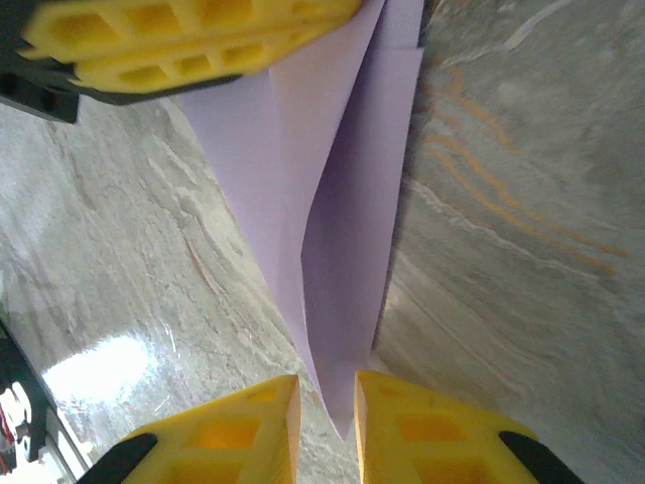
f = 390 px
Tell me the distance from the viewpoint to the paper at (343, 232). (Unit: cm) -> Approximately 10.0 centimeters.
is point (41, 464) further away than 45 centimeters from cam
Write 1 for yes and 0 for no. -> 0
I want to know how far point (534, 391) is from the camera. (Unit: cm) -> About 7.9 centimeters from the camera.
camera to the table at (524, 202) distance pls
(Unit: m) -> 0.075 meters or so.
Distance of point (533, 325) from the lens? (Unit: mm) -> Somewhere near 77 millimeters.
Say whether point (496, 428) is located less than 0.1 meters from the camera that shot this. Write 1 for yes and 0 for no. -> 1
